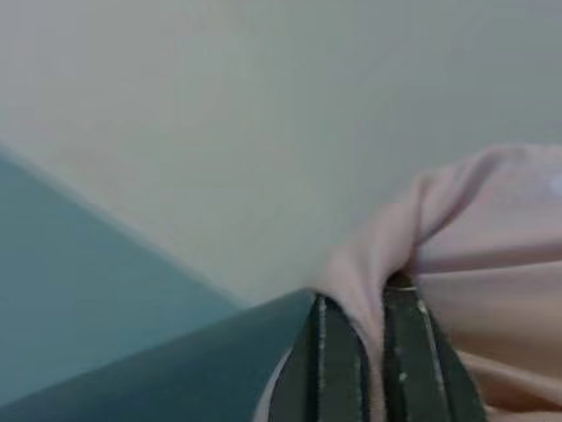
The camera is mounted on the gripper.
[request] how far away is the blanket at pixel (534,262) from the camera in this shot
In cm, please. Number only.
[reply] 10.2
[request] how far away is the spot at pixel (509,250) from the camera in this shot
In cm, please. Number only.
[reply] 10.1
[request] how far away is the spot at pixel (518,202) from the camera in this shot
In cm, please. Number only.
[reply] 10.9
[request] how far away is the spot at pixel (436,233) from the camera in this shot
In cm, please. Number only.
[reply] 10.5
